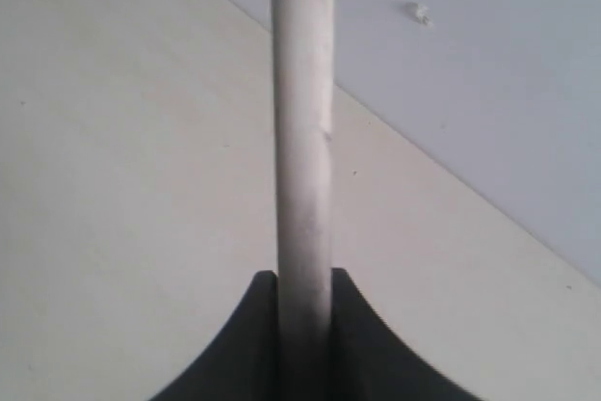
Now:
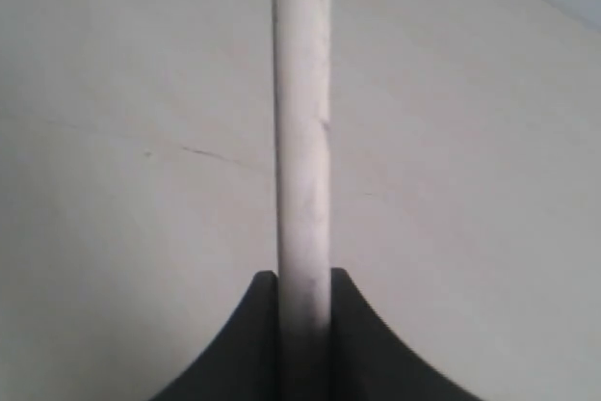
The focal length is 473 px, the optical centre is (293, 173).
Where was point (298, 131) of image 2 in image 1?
moved
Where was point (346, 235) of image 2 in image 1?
[49, 318]
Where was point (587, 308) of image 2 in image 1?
hidden
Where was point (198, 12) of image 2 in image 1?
out of view
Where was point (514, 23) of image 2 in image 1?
[242, 60]
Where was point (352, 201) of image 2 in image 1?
[58, 283]
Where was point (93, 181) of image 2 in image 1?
out of view
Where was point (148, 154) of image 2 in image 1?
out of view
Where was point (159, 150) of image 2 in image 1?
out of view
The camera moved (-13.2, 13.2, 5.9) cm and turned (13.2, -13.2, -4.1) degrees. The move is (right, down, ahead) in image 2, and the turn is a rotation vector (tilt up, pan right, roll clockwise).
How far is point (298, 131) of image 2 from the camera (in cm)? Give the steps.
In image 1: it moved, so can't triangulate
Depth: about 8.3 cm
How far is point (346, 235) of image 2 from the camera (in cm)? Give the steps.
In image 1: (49, 318)
Lens distortion: small
Without the rotation = (49, 318) rotated by (-13.2, 13.2, 4.1) degrees = (145, 414)
Disparity in x = 145 - 346 = -201 px
Pixels from centre = 145 - 293 = -148 px
Depth = (focal length * move right - pixels from centre * move ahead) / disparity = (473 * (-13.2) - (-148) * 5.9) / (-201) = (-6243.6 - (-873.2)) / (-201) = -5370.4 / (-201) = 26.7 cm
